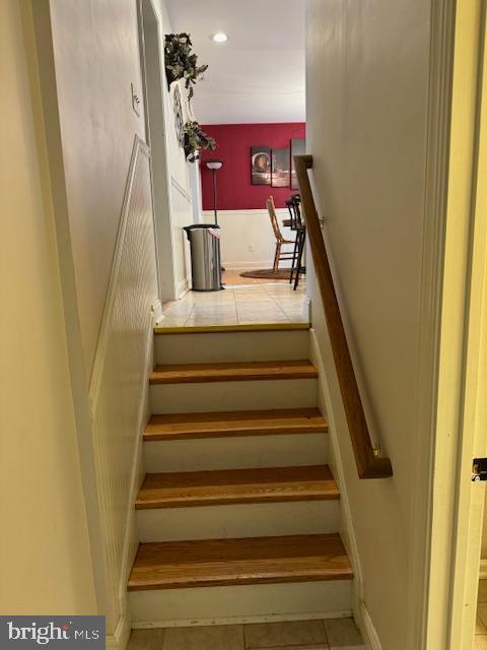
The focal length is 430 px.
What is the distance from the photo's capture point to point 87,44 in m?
1.45

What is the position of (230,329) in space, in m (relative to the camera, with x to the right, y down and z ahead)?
(-0.07, 0.03, 2.45)

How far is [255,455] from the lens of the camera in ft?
6.71

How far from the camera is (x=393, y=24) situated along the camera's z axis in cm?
106

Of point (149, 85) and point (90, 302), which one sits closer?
point (90, 302)

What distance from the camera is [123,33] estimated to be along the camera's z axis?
2.07 meters

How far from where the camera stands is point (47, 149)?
110cm

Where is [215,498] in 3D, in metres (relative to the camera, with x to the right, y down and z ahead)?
(-0.12, 0.72, 1.81)

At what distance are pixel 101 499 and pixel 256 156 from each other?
7.36 meters

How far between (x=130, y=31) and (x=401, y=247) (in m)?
2.04

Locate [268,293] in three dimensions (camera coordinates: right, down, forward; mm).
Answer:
(236, -303, 4105)

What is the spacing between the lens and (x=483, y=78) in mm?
797

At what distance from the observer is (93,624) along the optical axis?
125 cm

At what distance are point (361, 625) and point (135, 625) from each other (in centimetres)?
84

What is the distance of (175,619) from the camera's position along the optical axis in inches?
65.0

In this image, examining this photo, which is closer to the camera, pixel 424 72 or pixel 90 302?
pixel 424 72

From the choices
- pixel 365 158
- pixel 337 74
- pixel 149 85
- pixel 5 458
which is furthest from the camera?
pixel 149 85

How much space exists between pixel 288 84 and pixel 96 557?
601 centimetres

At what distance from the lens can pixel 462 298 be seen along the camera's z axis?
0.87m

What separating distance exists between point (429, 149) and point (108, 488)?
4.34ft

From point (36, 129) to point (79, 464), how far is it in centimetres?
91

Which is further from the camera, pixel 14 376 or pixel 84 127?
pixel 84 127

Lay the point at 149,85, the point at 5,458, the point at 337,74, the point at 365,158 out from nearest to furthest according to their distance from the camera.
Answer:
the point at 5,458 < the point at 365,158 < the point at 337,74 < the point at 149,85
